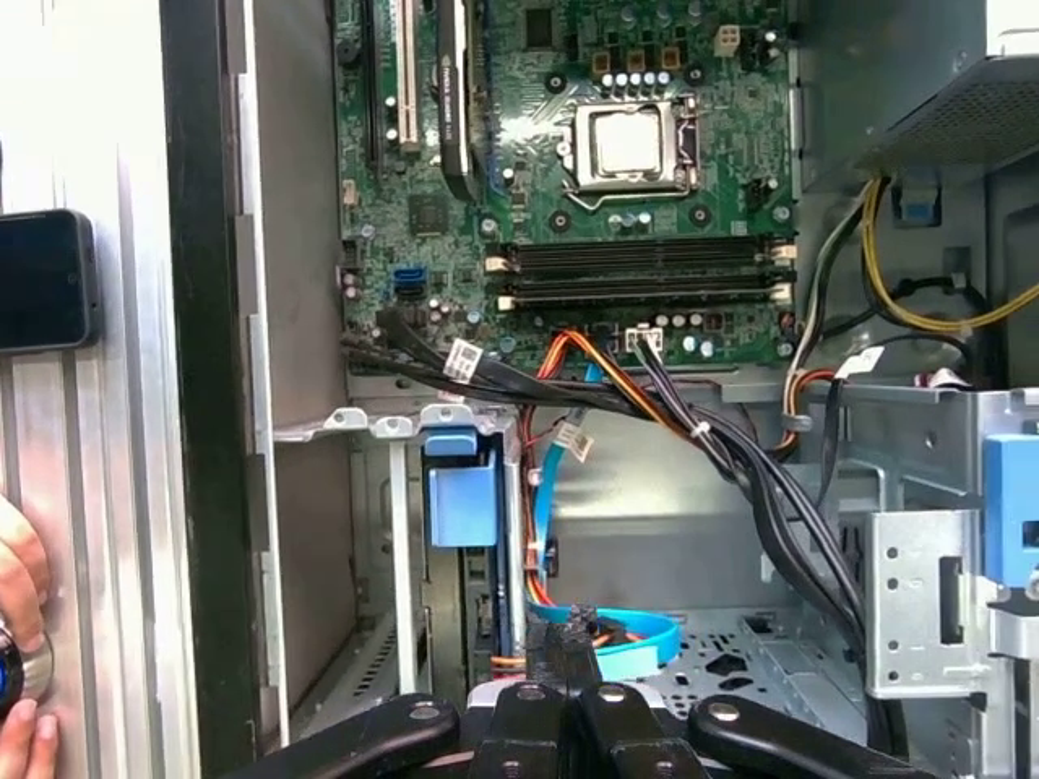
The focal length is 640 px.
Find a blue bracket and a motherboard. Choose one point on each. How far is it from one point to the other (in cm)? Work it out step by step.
Blue bracket: pixel (1012, 455), depth ≈ 19.4 cm
Motherboard: pixel (564, 163), depth ≈ 34.6 cm
Gap across the image ≈ 19.2 cm
Depth gap = 34.6 - 19.4 = 15.2 cm
Total distance = √(gap across the image² + depth gap²) = √(19.2² + 15.2²) = 24.5 cm
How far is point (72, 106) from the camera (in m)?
0.37
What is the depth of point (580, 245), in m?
0.34
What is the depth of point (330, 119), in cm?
34.9
